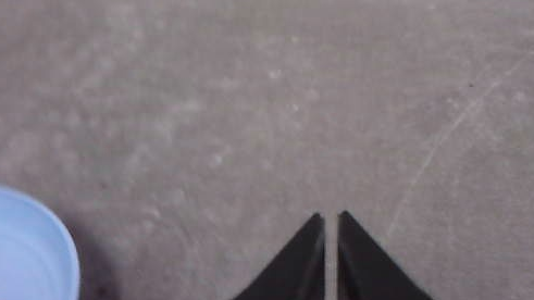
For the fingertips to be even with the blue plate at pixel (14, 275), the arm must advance 4 inches.
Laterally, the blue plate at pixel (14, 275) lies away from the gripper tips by 6 inches left.
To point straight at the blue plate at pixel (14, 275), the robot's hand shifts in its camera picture down.
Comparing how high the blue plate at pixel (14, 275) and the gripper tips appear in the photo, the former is lower.
